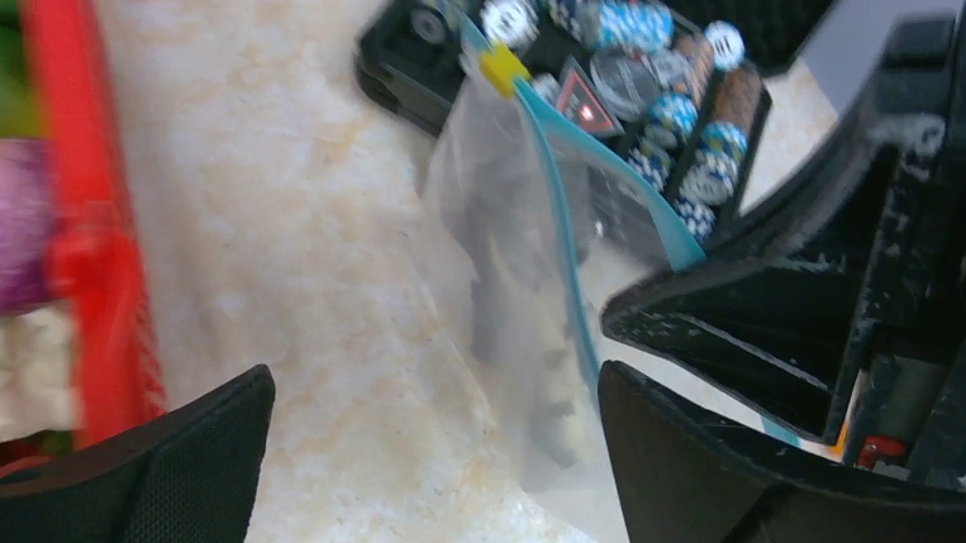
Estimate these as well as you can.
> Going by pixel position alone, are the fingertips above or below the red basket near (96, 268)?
below
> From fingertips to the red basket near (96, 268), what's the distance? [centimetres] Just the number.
9.1
